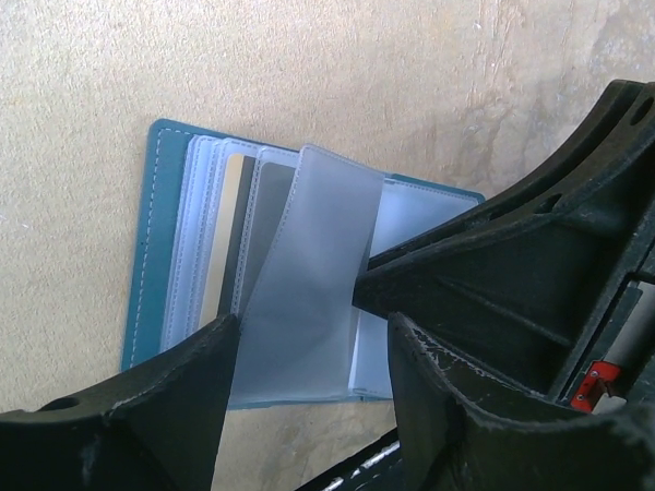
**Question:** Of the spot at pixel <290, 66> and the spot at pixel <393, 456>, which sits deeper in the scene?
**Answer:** the spot at pixel <393, 456>

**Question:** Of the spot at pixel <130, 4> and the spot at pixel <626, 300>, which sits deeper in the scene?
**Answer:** the spot at pixel <130, 4>

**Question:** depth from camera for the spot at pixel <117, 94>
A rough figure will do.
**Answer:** 5 inches

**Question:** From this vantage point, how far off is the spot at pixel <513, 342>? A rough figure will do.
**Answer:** 6 inches

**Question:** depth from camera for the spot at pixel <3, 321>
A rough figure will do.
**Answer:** 5 inches

